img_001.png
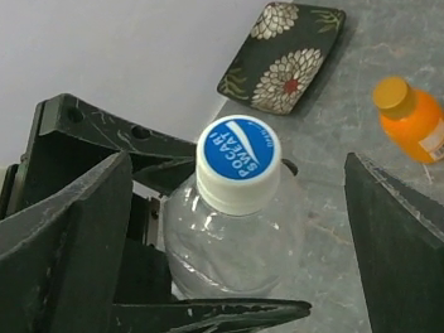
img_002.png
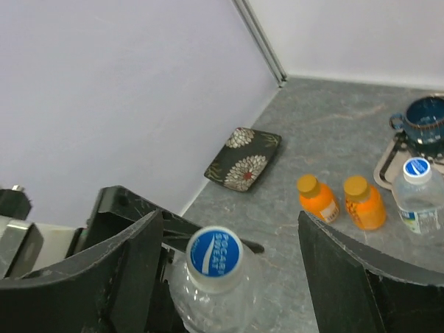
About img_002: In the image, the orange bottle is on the right.
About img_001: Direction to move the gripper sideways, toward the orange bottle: right.
